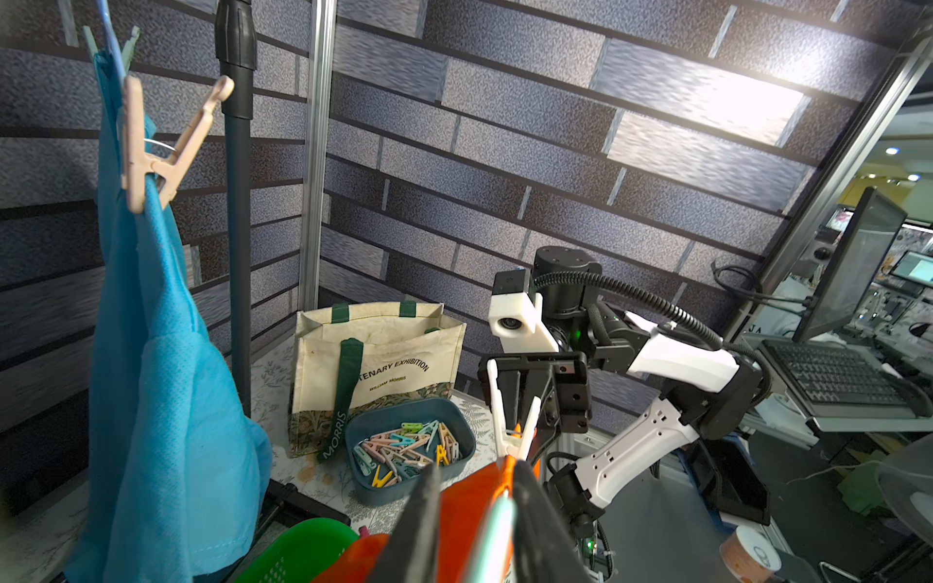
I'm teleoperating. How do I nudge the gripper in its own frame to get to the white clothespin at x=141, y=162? left 159 mm, then up 68 mm, then forward 104 mm
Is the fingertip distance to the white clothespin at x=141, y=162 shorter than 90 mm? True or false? false
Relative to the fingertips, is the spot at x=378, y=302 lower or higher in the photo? higher
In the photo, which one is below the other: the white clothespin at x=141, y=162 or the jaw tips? the jaw tips
